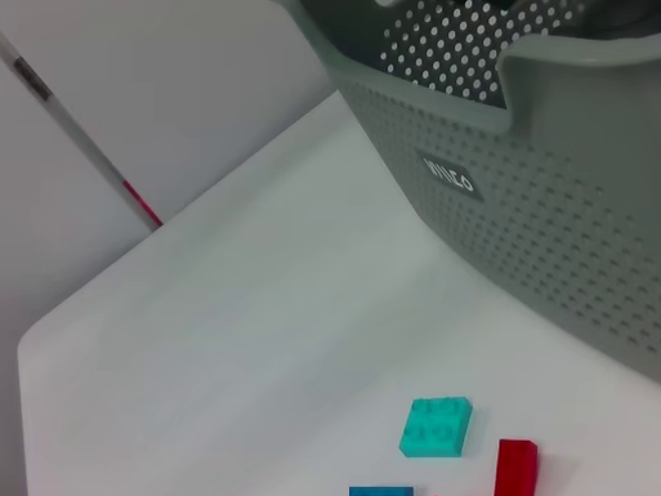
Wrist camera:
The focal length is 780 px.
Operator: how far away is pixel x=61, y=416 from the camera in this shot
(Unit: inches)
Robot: 24.9 inches
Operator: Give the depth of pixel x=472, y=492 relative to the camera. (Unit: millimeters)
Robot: 367 millimeters
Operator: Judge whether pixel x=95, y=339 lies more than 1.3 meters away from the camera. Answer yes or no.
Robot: No
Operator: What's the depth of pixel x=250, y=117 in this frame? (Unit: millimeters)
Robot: 823 millimeters
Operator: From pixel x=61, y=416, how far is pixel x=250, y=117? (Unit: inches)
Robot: 14.2 inches
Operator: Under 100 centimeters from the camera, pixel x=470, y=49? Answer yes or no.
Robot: Yes
